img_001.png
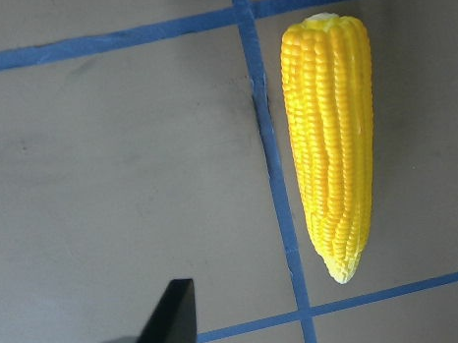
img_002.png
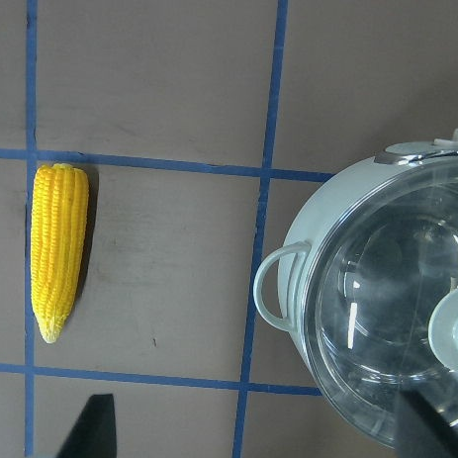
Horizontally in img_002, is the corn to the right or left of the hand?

Left.

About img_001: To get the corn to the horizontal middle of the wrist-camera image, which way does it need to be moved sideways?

Left.

